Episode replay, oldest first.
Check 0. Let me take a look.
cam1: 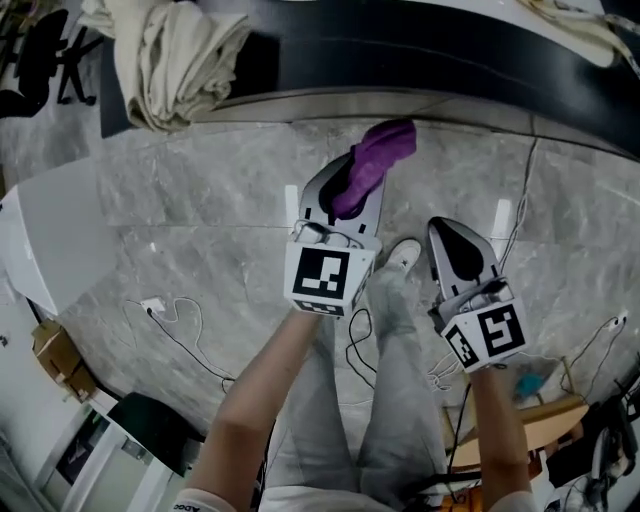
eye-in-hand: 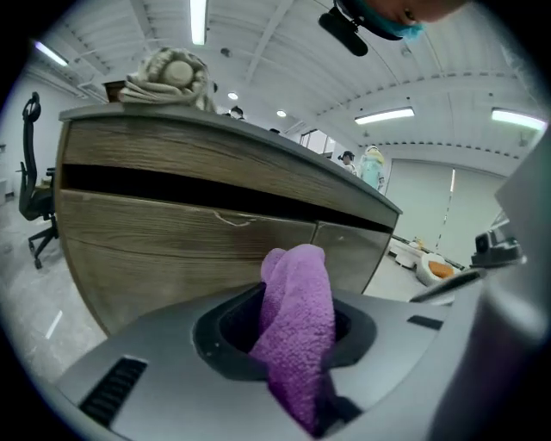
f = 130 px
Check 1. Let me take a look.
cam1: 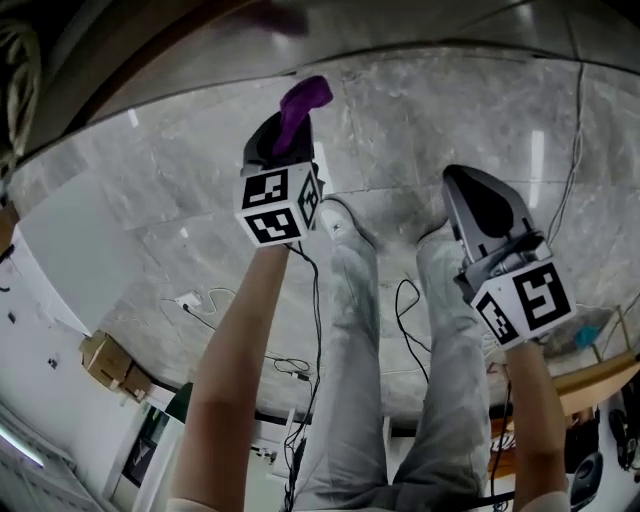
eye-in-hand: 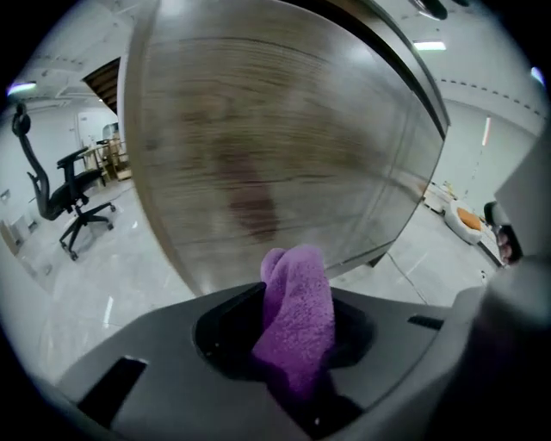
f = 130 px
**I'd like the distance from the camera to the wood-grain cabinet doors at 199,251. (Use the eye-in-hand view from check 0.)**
Approximately 13.5 centimetres.

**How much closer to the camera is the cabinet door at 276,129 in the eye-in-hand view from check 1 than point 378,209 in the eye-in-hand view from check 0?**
17.3 centimetres.

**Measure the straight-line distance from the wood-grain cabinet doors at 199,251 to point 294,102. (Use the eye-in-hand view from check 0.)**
Approximately 360.4 centimetres.

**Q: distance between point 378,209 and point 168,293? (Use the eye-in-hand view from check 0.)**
Approximately 43.7 centimetres.

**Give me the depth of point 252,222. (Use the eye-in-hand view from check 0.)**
Approximately 15.4 centimetres.

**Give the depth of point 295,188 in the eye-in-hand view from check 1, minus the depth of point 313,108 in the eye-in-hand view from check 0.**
-232.8 centimetres.

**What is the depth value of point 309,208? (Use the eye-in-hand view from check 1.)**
Approximately 17.2 centimetres.

